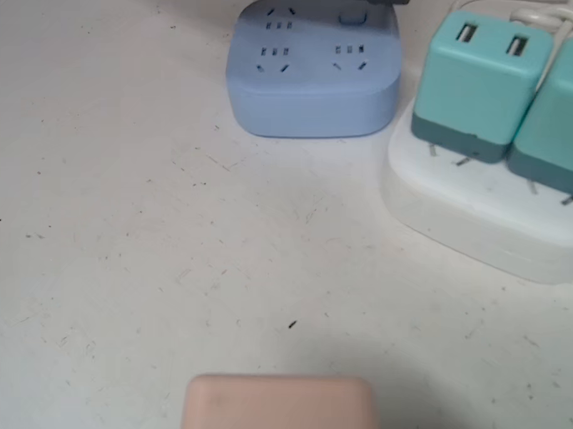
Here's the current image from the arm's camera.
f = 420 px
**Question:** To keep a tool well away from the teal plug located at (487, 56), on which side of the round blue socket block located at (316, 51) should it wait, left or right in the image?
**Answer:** left

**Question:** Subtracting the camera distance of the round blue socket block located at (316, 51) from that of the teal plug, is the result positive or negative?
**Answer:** negative

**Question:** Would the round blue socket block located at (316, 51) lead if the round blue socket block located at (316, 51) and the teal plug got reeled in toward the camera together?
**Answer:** no

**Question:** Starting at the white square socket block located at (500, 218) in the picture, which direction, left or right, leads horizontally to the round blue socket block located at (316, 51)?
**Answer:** left

